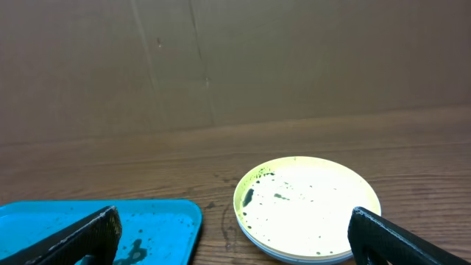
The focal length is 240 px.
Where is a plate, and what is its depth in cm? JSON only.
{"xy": [298, 194], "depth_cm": 34.3}
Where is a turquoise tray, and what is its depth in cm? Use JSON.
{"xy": [160, 221], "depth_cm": 35.3}
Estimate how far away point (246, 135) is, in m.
0.574
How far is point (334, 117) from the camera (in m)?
0.580
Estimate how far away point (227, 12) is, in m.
0.531
